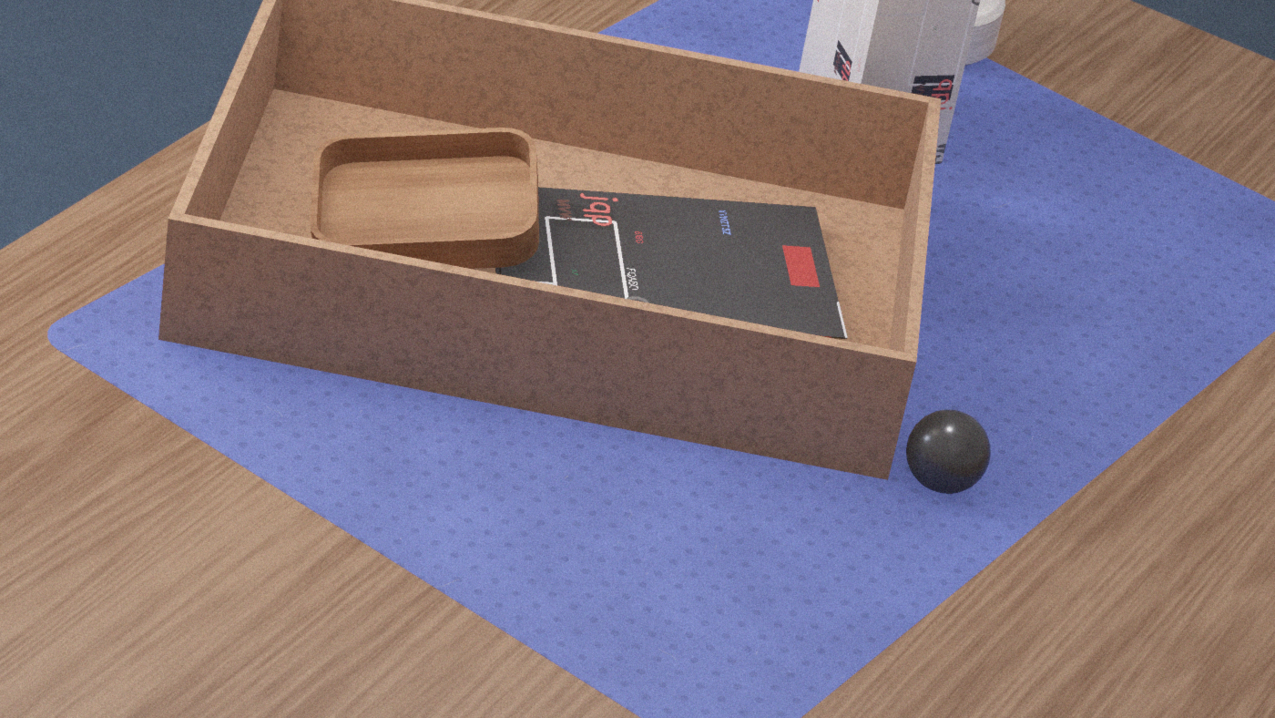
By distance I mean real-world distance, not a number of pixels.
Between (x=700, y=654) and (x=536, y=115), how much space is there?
44.1 centimetres

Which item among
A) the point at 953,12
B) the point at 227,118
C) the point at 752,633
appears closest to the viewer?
the point at 752,633

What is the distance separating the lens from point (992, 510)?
5.685 ft

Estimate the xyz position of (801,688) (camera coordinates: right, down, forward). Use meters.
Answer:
(0.077, 0.154, 1.599)

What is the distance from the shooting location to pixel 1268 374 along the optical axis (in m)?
1.871

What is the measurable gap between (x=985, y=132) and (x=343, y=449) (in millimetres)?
522

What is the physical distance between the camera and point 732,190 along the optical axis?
1935 millimetres

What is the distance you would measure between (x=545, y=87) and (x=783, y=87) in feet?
0.443

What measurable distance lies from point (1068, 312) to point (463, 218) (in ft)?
1.120

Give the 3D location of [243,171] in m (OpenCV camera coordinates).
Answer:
(-0.217, -0.103, 1.877)

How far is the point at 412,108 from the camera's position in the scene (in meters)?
1.947

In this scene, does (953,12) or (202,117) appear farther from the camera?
(202,117)

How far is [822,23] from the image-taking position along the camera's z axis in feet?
6.544

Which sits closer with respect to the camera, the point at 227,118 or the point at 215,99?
the point at 227,118

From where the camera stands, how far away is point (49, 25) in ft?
10.693

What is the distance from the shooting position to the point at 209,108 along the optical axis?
318.2 cm

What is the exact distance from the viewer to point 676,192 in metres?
1.925

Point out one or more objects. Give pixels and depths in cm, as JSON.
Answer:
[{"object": "ball", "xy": [948, 451], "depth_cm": 171.0}, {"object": "tray", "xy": [430, 195], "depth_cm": 184.9}]
